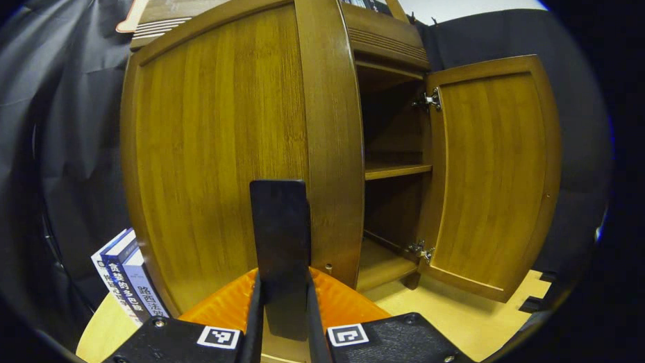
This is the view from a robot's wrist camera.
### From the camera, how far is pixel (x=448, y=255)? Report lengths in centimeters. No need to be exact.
40 cm.

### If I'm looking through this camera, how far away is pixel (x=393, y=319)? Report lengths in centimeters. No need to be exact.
7 cm.

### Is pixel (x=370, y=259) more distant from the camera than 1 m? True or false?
False.

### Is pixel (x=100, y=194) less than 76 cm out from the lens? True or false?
True.

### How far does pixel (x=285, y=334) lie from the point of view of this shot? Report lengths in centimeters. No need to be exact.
11 cm.

